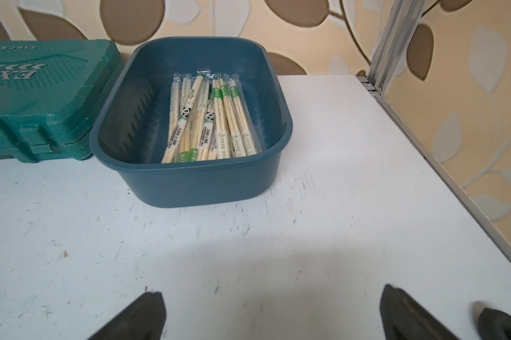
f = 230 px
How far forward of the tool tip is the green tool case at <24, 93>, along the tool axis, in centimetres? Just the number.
17.9
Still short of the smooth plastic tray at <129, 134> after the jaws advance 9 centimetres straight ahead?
yep
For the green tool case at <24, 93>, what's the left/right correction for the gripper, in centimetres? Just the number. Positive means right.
-25.3
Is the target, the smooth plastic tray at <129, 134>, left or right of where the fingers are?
left
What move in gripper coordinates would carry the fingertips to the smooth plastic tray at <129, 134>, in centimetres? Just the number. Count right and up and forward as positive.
[-14.5, 2.1, 16.5]
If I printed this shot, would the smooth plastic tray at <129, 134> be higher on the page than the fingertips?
yep
